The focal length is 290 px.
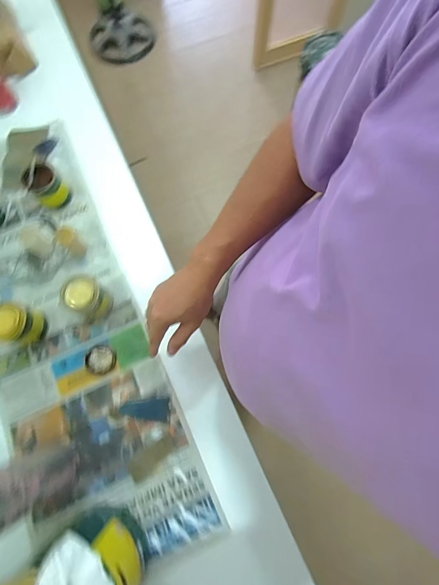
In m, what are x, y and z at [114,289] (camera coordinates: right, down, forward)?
(-0.220, -0.006, 0.616)

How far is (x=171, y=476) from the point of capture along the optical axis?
1.731ft

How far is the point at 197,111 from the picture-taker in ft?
5.67

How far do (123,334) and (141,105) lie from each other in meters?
1.54

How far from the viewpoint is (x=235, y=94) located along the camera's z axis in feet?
5.86

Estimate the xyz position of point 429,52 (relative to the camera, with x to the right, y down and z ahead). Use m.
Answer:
(0.102, -0.117, 0.144)

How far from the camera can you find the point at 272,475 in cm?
53.7

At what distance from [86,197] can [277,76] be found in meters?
1.75

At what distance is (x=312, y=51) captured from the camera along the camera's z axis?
1374 millimetres

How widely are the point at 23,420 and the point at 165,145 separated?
57.81 inches

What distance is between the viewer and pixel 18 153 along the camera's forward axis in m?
0.70

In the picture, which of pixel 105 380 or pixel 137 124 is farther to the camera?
pixel 137 124

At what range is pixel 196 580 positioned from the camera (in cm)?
48.2

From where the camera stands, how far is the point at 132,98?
1.61m

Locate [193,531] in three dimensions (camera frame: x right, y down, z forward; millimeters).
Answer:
(-45, 410, 507)

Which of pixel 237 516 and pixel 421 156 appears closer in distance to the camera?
pixel 421 156

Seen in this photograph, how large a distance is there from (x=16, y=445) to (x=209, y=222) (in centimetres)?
120.8

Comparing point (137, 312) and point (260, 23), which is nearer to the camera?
point (137, 312)

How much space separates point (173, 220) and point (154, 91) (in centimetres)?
84.3

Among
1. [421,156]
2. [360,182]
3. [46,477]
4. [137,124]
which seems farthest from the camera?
[137,124]

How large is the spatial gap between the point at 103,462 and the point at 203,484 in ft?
0.60

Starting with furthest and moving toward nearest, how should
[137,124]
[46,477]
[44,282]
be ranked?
[137,124], [44,282], [46,477]

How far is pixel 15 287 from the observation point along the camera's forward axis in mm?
610
